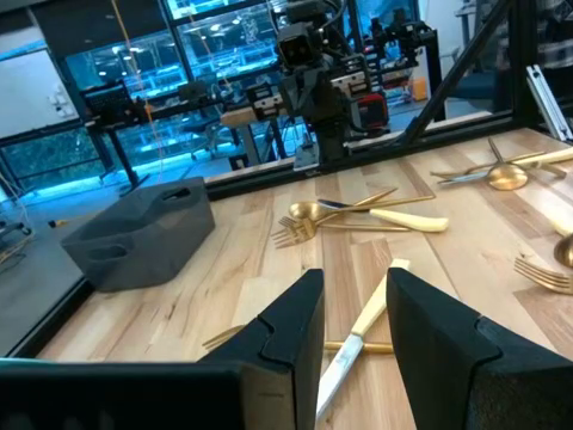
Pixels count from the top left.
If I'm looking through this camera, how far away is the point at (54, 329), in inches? Approximately 18.5 inches.
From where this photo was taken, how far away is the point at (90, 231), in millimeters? The depth is 560 millimeters.
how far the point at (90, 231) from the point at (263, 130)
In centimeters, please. Approximately 240.9 centimeters.
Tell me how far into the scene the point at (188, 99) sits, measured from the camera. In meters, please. Somewhere near 3.738 meters.
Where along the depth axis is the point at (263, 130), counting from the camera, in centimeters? It's about 287.9 centimeters away.
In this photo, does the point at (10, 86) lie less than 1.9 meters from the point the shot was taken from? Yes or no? no
